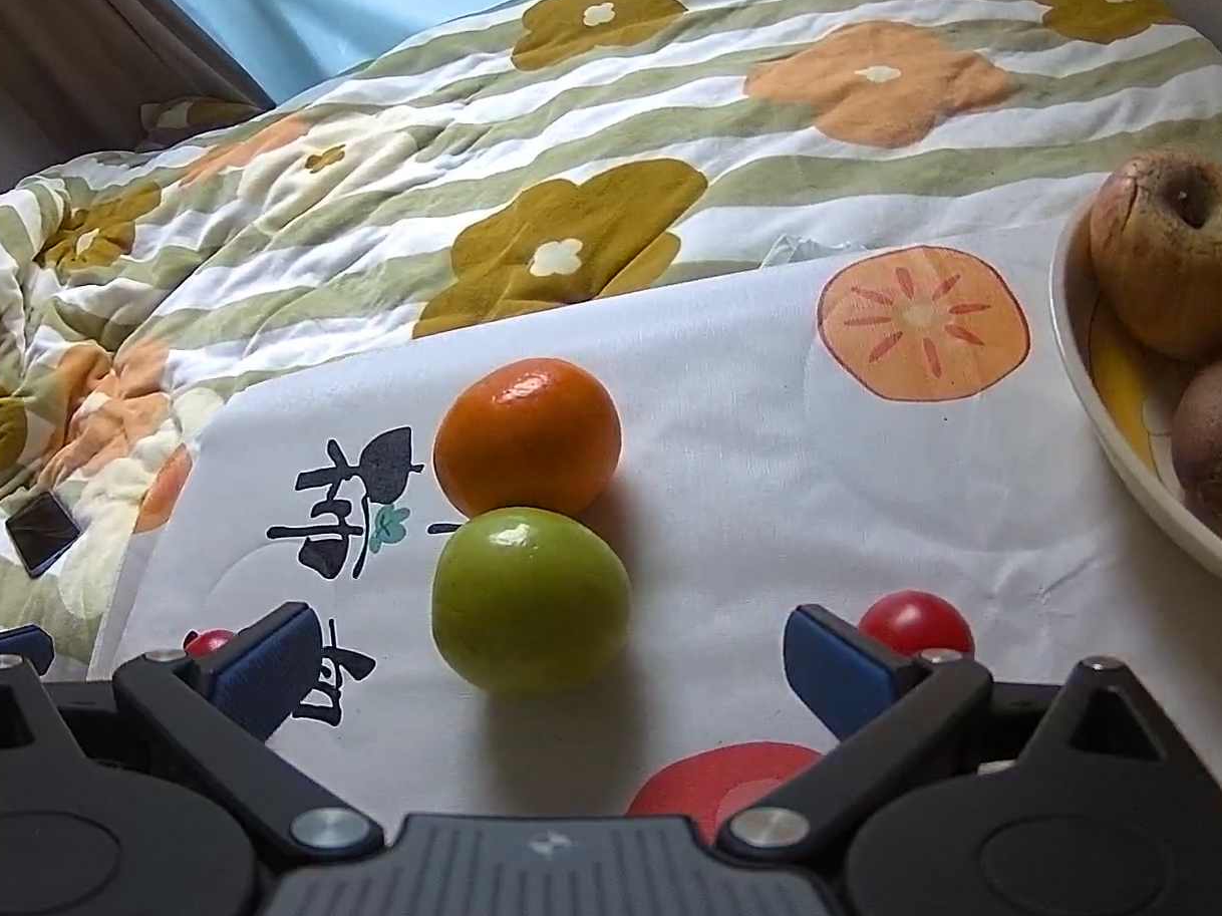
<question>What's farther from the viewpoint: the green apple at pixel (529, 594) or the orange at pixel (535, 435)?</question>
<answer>The orange</answer>
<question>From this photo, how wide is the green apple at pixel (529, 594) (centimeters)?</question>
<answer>5.5 centimeters</answer>
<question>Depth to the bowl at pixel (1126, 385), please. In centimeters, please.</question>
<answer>20.1 centimeters</answer>
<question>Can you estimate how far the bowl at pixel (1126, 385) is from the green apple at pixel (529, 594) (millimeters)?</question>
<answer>214 millimeters</answer>
